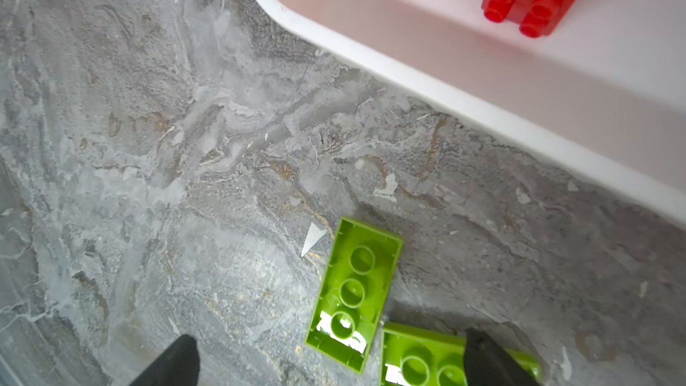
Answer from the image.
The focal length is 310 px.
Input: By how much, and which way, is the lime green lego seen at (365, 254) off to the side of the gripper in inches?
Output: Right: 0.6 inches.
Input: Along the line the hand is pointing, how far ahead of the fingertips does the lime green lego seen at (365, 254) lie in inches?
Output: 2.2 inches.
